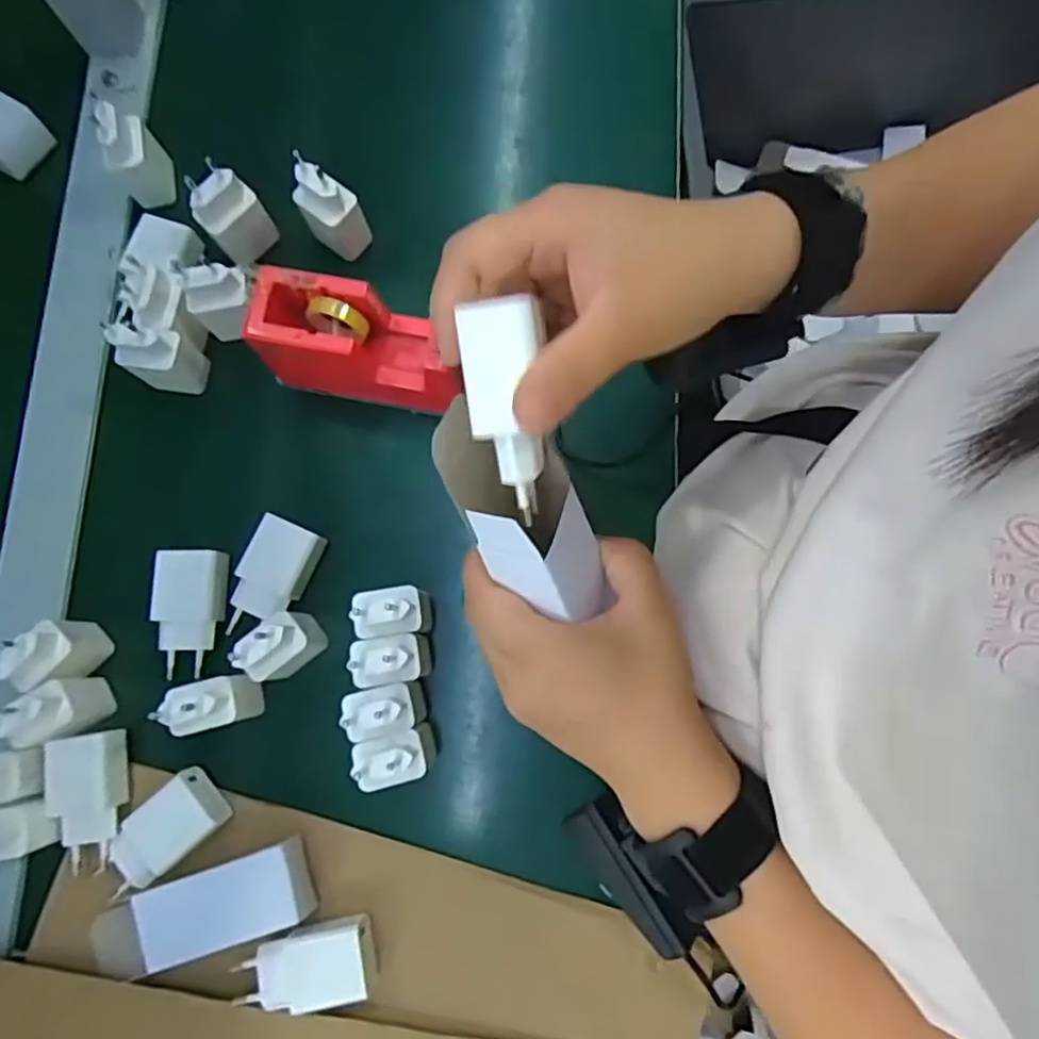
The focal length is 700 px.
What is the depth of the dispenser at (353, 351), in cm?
44.6
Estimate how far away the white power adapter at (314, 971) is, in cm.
39.9
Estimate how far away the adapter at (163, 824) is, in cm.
41.9
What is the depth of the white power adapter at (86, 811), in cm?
42.6
